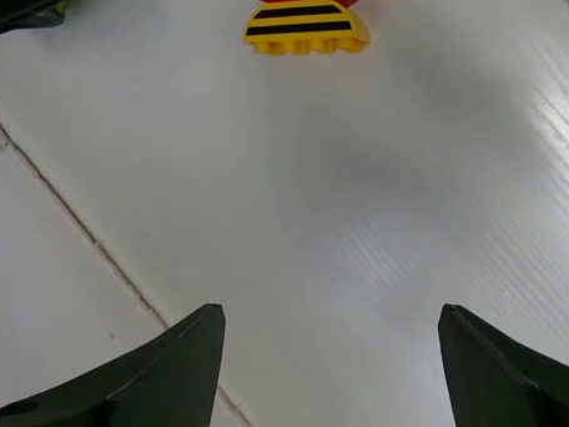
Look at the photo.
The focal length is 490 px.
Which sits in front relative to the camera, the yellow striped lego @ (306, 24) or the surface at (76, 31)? The yellow striped lego @ (306, 24).
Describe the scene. A pale, mostly bare surface fills the view, with a dark seam running diagonally across its left side. A yellow toy brick piece with black stripes sits at the top next to something red, and part of a dark object shows in the top left corner. Two black gripper fingers reach in from the bottom corners.
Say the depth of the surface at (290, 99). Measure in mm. 302 mm.
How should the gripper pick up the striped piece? Move toward it until it is fully in view, then close the fingers gently on opposite sides of it and lift straight up.
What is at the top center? It is a yellow toy brick piece with black stripes, partly joined by something red at the image edge.
